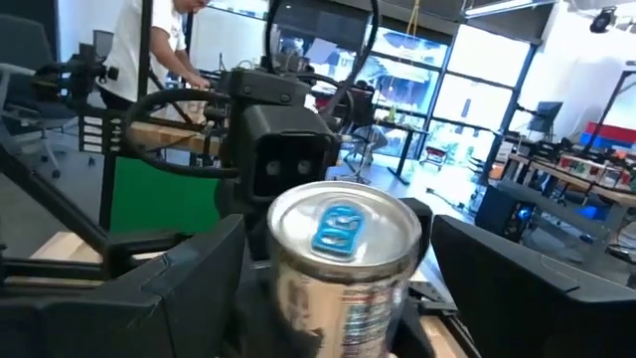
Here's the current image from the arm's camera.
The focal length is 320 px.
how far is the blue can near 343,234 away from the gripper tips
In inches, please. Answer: 0.1 inches, roughly.
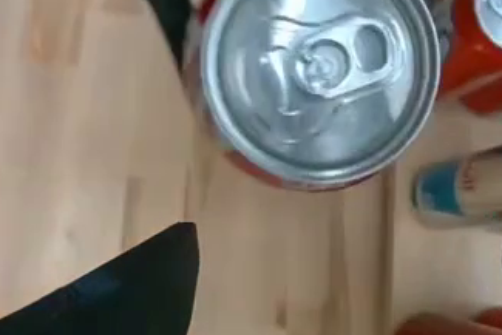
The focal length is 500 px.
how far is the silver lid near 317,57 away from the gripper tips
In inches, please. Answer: 1.8 inches, roughly.
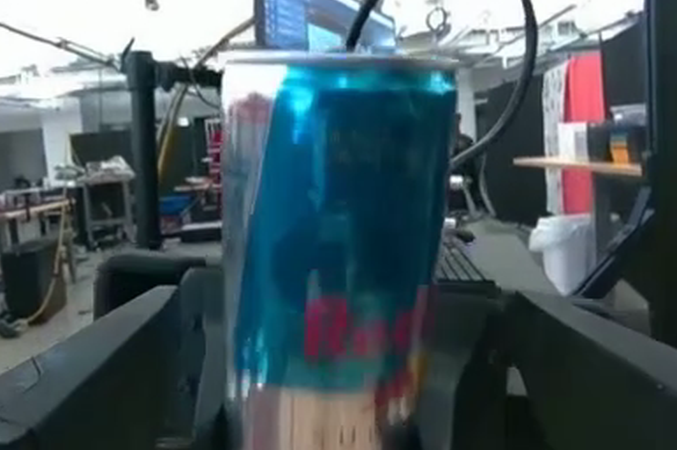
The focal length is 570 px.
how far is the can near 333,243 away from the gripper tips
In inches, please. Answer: 0.5 inches, roughly.
